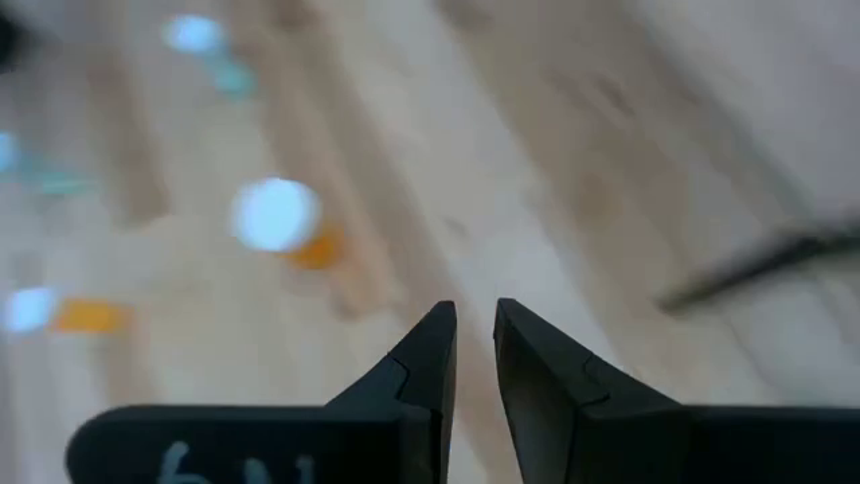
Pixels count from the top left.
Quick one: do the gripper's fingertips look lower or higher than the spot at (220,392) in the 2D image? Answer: higher
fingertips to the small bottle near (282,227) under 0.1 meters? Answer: no
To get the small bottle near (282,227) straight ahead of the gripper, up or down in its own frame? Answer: down
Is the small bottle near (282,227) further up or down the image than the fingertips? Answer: up
